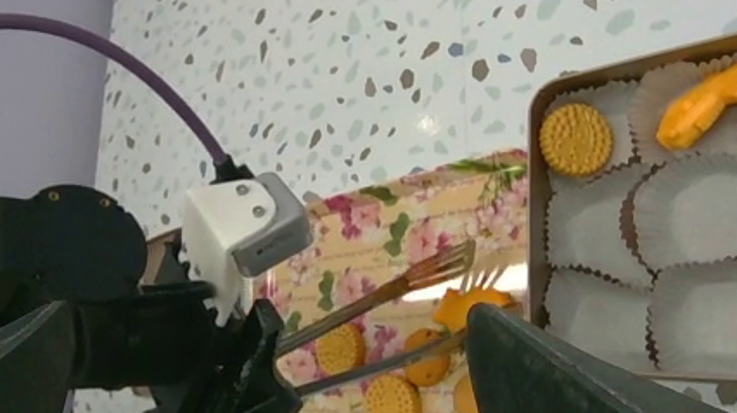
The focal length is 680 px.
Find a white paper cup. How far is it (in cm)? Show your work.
Pixel: (704, 209)
Endpoints: (710, 154), (722, 258)
Apparent size = √((722 - 710)² + (258 - 154)²) = 105 px
Physical size ≈ 6.1 cm
Depth = focal length × physical size / apparent size = 680 × 6.1 / 105 = 39.5 cm
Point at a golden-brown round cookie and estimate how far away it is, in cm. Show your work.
Pixel: (575, 137)
Endpoints: (540, 139), (613, 139)
Apparent size = 613 - 540 = 73 px
Physical size ≈ 4.6 cm
Depth = focal length × physical size / apparent size = 680 × 4.6 / 73 = 42.8 cm
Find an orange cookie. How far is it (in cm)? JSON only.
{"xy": [339, 349], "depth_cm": 56.9}
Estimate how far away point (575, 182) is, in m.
0.440
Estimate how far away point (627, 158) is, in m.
0.425
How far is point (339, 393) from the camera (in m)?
0.576
